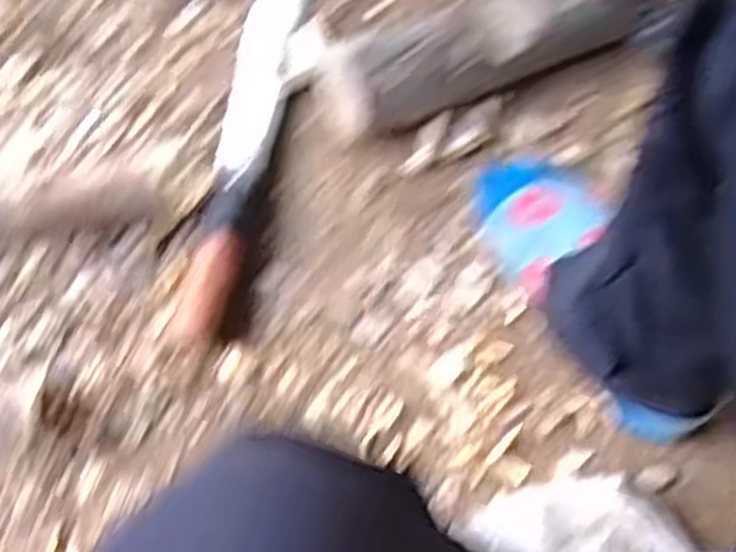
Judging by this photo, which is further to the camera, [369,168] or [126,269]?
[369,168]

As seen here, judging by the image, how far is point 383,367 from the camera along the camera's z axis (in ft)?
2.378

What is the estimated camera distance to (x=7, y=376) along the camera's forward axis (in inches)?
26.46

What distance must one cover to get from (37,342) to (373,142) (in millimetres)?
308

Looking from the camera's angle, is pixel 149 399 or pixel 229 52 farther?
pixel 229 52

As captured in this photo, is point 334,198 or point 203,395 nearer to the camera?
point 203,395

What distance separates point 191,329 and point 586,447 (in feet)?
0.967

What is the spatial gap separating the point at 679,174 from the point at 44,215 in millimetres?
454

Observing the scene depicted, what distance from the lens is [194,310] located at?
694 mm

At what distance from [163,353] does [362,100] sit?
0.244m

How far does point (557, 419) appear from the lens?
72.8 centimetres

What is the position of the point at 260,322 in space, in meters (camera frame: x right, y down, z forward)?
(-0.084, 0.036, 0.749)

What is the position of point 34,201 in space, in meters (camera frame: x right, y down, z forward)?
(-0.244, -0.055, 0.696)

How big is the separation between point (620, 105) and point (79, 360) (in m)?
0.480

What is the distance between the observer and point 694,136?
422mm

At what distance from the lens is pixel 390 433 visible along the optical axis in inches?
28.01

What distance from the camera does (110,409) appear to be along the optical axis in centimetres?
68.5

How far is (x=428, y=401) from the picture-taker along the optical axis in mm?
722

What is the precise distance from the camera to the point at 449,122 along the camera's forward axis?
0.806 metres

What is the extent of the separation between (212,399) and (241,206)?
0.155m

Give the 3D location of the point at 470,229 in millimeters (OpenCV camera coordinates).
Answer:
(75, -35, 772)
